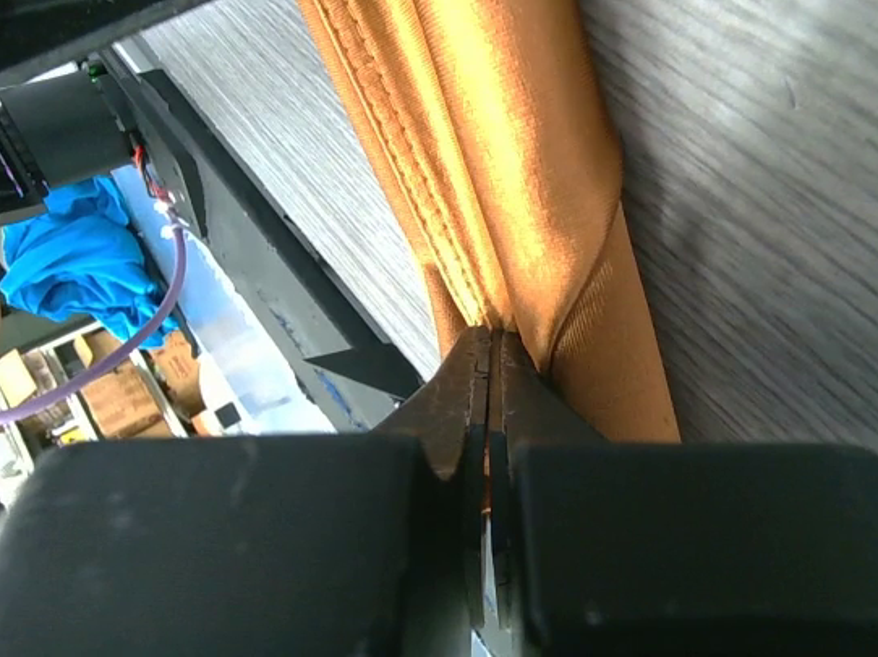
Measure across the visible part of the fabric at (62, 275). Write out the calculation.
True size ~ 15.9 cm
Opposite edges: (5, 298), (137, 246)
Size in the image = sqrt((137 - 5)**2 + (298 - 246)**2) = 142 px
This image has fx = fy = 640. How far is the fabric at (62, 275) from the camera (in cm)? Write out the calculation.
Depth = focal length * true size / size in the image = 640 * 15.9 / 142 = 71.7 cm
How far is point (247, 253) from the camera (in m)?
0.34
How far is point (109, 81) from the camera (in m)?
0.38
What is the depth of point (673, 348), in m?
0.11
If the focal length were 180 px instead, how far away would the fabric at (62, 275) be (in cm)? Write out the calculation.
Depth = focal length * true size / size in the image = 180 * 15.9 / 142 = 20.2 cm
